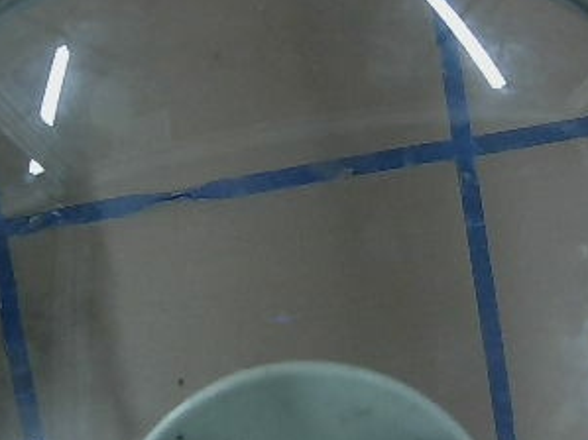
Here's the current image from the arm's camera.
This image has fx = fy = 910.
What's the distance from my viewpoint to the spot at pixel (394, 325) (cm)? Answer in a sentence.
The picture puts the spot at pixel (394, 325) at a depth of 46.1 centimeters.

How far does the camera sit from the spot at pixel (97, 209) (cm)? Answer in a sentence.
Measured from the camera, the spot at pixel (97, 209) is 44.3 centimeters away.

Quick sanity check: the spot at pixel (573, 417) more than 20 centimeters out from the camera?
Yep

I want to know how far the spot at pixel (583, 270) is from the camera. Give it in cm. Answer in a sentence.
From the viewpoint of this photo, the spot at pixel (583, 270) is 46.5 centimeters away.

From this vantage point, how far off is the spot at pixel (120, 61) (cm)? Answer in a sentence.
Measured from the camera, the spot at pixel (120, 61) is 43.4 centimeters away.

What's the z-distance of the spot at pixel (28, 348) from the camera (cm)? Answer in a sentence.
From the viewpoint of this photo, the spot at pixel (28, 348) is 44.7 centimeters away.

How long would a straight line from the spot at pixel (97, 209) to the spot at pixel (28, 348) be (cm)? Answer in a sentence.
As the crow flies, the spot at pixel (97, 209) to the spot at pixel (28, 348) is 7.8 centimeters.

